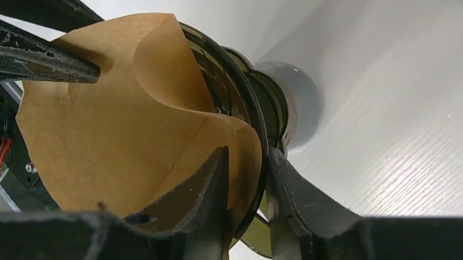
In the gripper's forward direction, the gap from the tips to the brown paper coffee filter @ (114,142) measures 0.4 inches.
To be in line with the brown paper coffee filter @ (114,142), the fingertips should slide 2.3 inches to the left.
